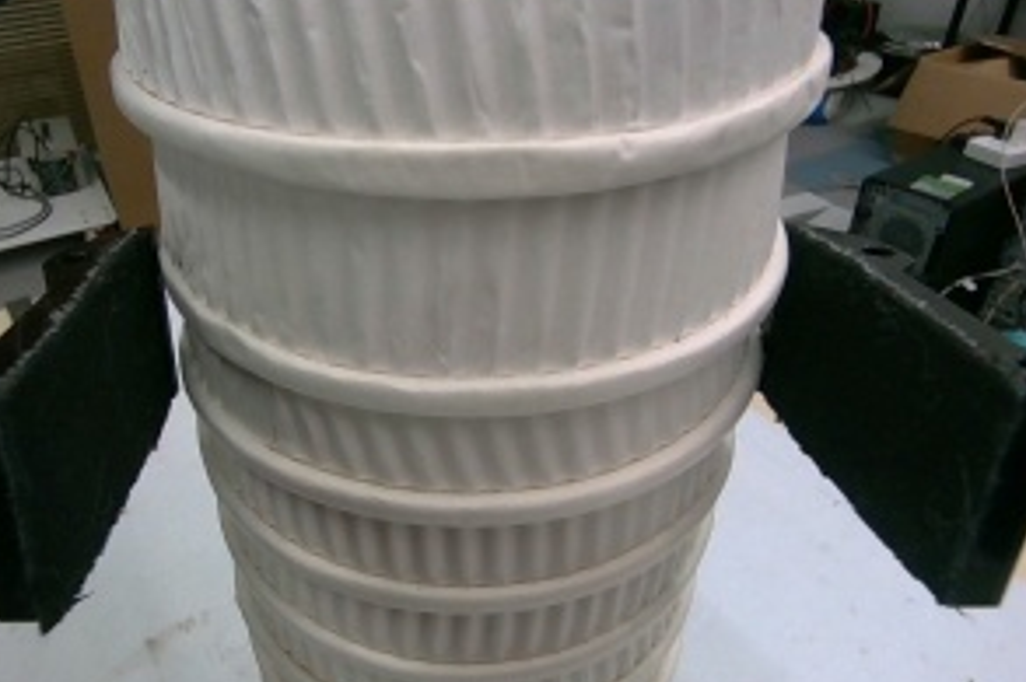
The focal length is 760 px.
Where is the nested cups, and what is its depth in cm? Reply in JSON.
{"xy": [470, 313], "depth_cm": 6.5}
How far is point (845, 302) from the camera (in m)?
0.088
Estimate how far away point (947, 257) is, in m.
1.411
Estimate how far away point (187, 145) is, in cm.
6.6
